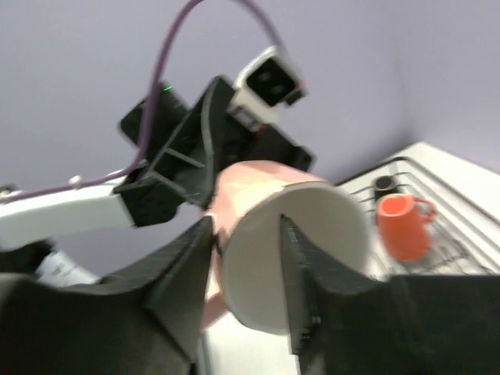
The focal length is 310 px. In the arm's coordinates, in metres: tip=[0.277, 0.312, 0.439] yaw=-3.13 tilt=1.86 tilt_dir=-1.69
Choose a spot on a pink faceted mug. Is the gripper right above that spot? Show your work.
Pink faceted mug: pixel (258, 191)
Spot straight below the gripper: (263, 254)
Gap right in the picture: about 0.011 m
Gap up in the picture: about 0.008 m
Picture right, in the arm's axes = (cos(yaw), sin(yaw)) = (cos(-3.13), sin(-3.13)) = (-1.000, -0.012)
Picture up, in the arm's axes = (-sin(yaw), cos(yaw)) = (0.012, -1.000)
Move = gap right * picture right + gap up * picture up = 0.011 * (-1.000, -0.012) + 0.008 * (0.012, -1.000) = (-0.011, -0.008) m
New position = tip + move = (0.277, 0.312) + (-0.011, -0.008) = (0.266, 0.304) m
Distance to move = sqrt((-0.011)^2 + (-0.008)^2) = 0.014 m
Lined up (within 0.02 m)? 0.014 < 0.02, so yes
